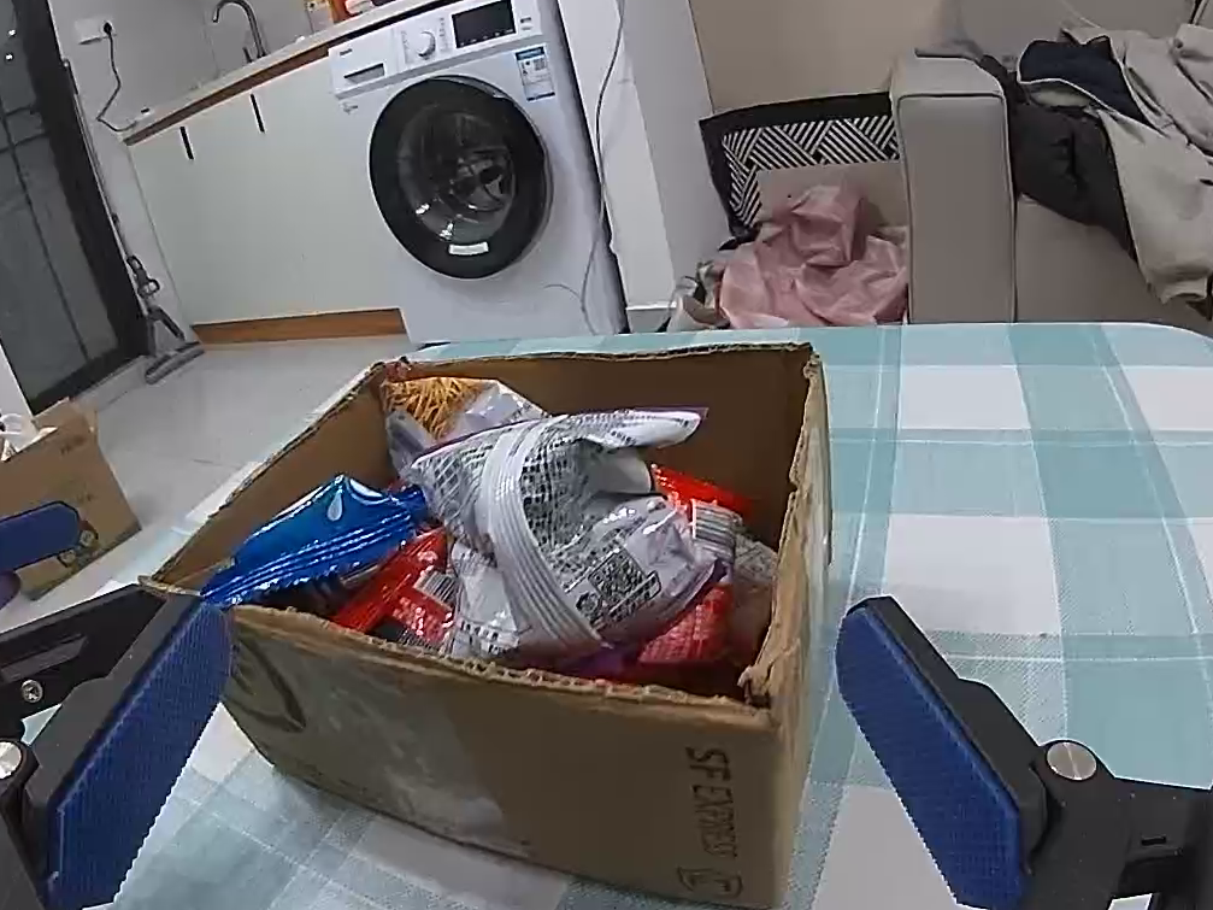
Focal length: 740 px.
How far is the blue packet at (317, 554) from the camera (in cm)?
23.7
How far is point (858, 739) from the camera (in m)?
0.233
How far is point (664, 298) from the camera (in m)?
2.083
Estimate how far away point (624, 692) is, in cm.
14.8
